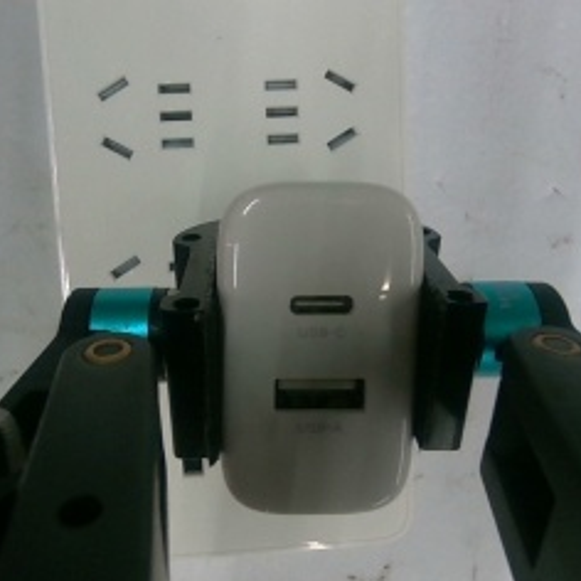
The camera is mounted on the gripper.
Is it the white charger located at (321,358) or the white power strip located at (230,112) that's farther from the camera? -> white power strip
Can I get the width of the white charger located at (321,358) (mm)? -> 33
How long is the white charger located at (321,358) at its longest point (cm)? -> 6.0
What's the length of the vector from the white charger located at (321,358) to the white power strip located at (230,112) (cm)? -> 6.7
